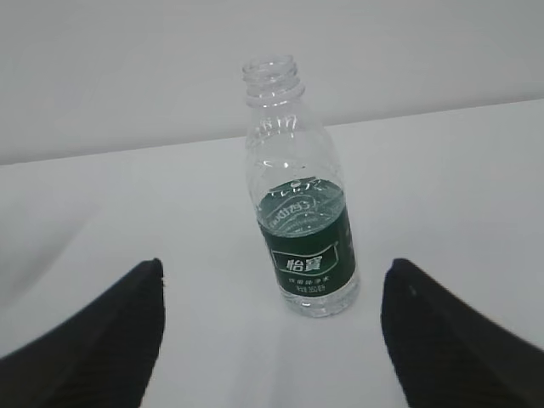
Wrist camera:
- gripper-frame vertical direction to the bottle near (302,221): Down
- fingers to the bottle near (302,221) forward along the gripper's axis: 11 centimetres
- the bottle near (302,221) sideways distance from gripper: Right 2 centimetres
